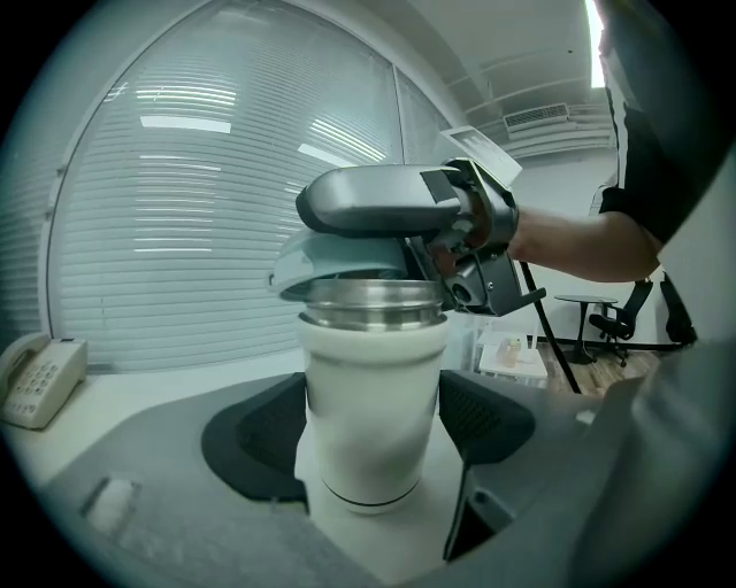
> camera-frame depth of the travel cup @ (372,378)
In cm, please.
The camera is 6.0 centimetres from the travel cup @ (372,378).
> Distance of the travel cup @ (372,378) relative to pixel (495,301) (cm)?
Looks like 10.4 centimetres.
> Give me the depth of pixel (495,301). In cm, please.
10.8 centimetres, roughly.
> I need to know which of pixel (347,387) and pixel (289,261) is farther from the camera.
Pixel (289,261), by depth.
